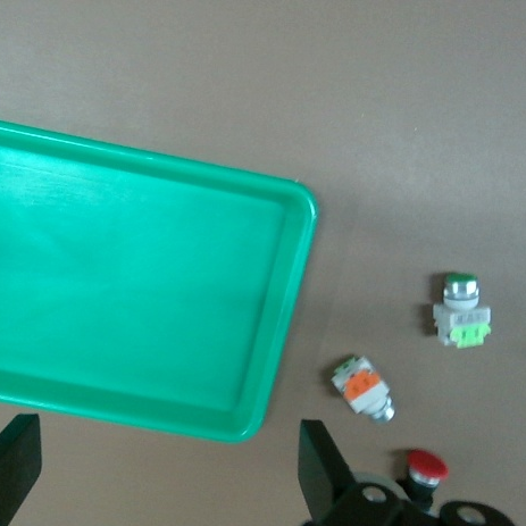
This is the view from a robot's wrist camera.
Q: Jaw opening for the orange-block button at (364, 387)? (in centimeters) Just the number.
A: 3.8
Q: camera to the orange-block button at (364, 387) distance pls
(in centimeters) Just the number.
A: 41.1
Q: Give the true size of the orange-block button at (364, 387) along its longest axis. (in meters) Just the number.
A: 0.067
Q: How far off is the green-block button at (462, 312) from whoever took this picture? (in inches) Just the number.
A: 15.5
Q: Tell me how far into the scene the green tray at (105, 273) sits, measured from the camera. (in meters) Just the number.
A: 0.407
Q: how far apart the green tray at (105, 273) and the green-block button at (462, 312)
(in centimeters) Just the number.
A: 32.7
